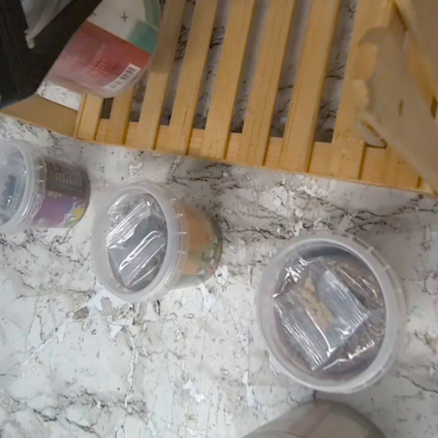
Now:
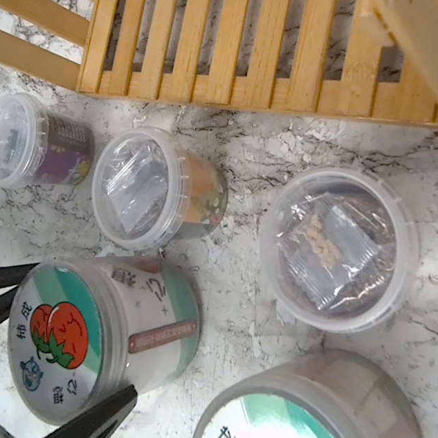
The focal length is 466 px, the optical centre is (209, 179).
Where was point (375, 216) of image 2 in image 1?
[365, 283]
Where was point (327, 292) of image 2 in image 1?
[321, 353]
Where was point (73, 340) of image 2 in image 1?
moved
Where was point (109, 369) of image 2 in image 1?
moved
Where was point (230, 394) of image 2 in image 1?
out of view
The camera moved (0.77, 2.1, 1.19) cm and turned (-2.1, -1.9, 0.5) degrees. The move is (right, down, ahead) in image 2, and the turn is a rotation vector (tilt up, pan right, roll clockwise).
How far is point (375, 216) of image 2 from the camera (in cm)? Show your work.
Match in image 1: (365, 283)
Lens distortion: small, but non-square pixels can throw off triangulation
Depth by eye ≈ 20.3 cm
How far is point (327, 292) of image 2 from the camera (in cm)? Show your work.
Match in image 1: (321, 353)
Lens distortion: small, but non-square pixels can throw off triangulation
Depth by eye ≈ 21.1 cm
